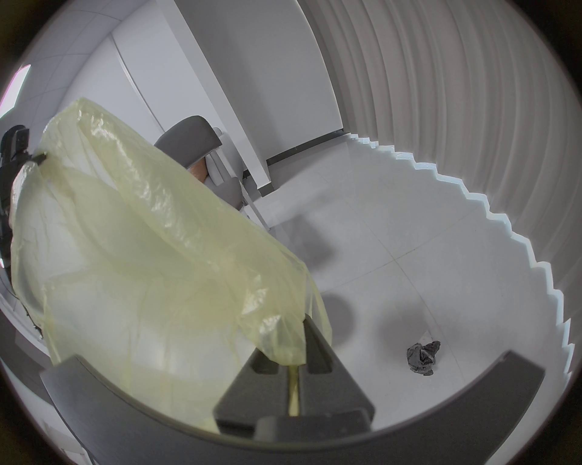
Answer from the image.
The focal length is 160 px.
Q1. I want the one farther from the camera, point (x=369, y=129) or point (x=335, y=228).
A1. Point (x=369, y=129).

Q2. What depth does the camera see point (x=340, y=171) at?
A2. Around 124.1 centimeters.

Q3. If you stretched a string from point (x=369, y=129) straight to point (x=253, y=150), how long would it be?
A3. Around 112.6 centimeters.

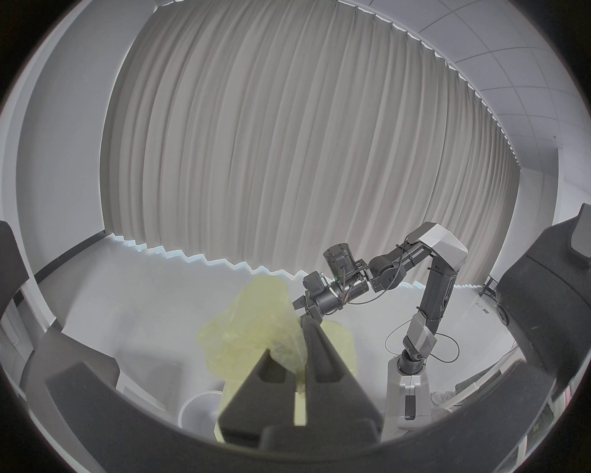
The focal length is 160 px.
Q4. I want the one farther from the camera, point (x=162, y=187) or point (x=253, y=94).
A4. Point (x=162, y=187).

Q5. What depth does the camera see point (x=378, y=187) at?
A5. Around 124.6 centimeters.

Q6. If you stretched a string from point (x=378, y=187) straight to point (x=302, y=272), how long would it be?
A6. Around 106.6 centimeters.

